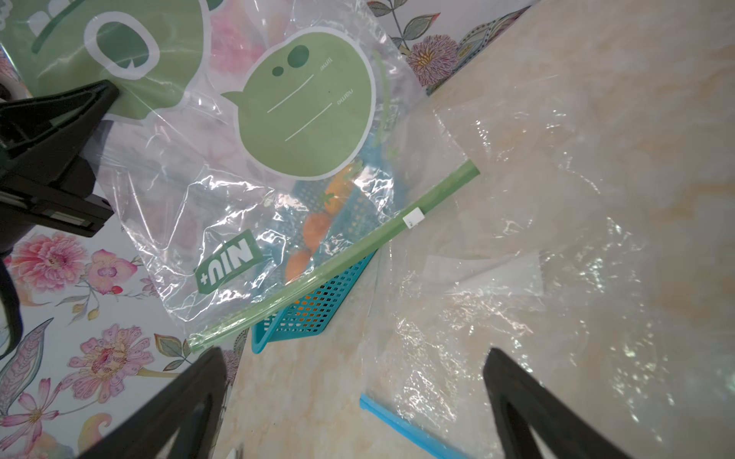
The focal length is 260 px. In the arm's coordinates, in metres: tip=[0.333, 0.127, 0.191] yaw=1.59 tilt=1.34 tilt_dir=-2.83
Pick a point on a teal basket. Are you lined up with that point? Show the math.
Teal basket: at (302, 321)
Spot straight below the gripper: (560, 415)
Error right in the image ~ -0.283 m
Error up in the image ~ 0.131 m
Image right, in the arm's axes = (cos(yaw), sin(yaw)) = (cos(1.59), sin(1.59)) = (-0.019, 1.000)
Image up, in the arm's axes = (-sin(yaw), cos(yaw)) = (-1.000, -0.019)
Move = error right * image right + error up * image up = -0.283 * (-0.019, 1.000) + 0.131 * (-1.000, -0.019) = (-0.126, -0.285) m
Target = tip + move = (0.333, 0.127) + (-0.126, -0.285) = (0.207, -0.158) m
Distance to move = sqrt((-0.126)**2 + (-0.285)**2) = 0.312 m
Lined up (within 0.02 m)? 0.312 >= 0.02, so no
